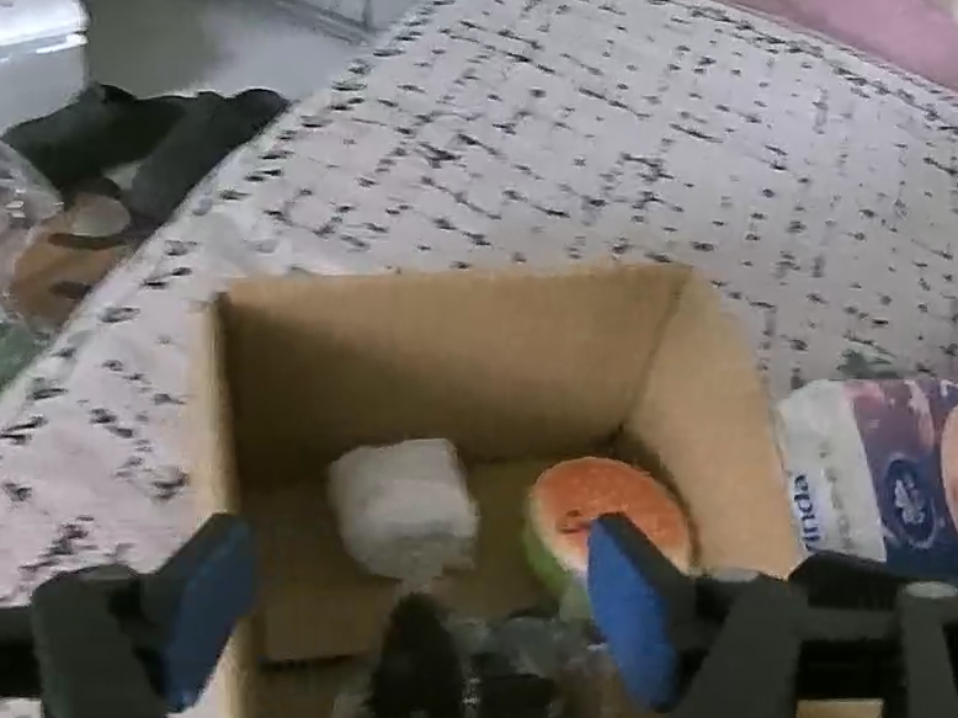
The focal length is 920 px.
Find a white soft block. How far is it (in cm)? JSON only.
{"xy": [403, 509], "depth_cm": 28.1}
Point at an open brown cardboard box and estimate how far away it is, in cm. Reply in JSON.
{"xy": [729, 378], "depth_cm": 26.2}
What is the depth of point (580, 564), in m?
0.268
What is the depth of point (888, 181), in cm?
49.8
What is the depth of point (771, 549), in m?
0.242
